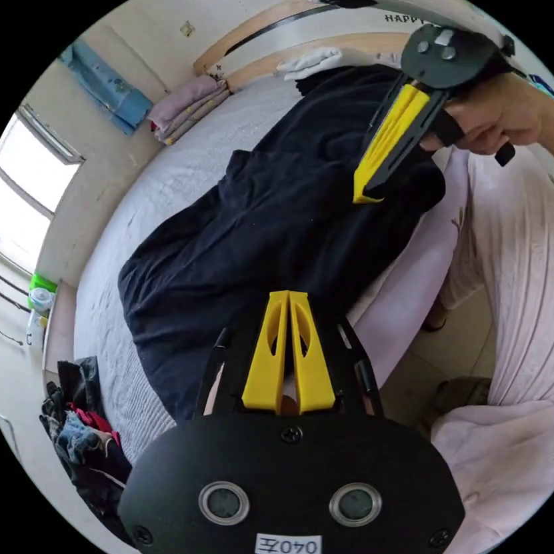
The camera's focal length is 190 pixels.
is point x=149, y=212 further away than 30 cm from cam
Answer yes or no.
yes

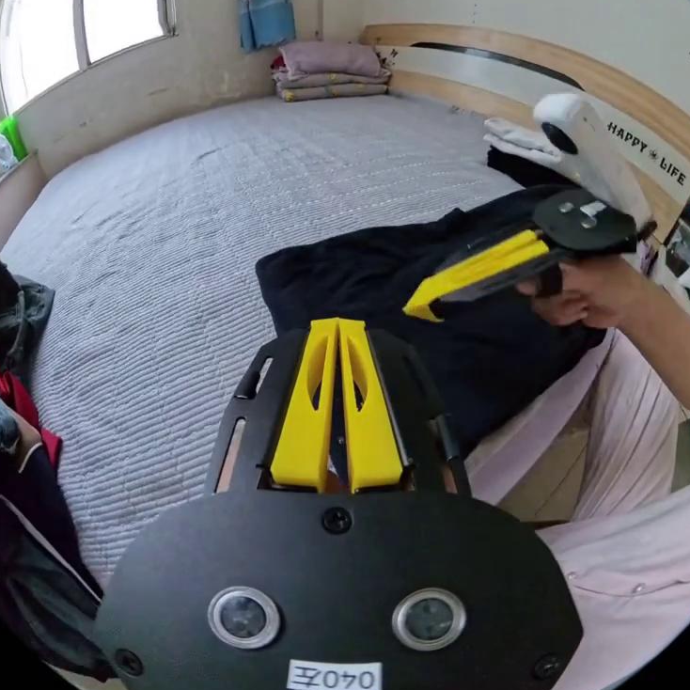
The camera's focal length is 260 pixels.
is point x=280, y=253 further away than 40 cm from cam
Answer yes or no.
no

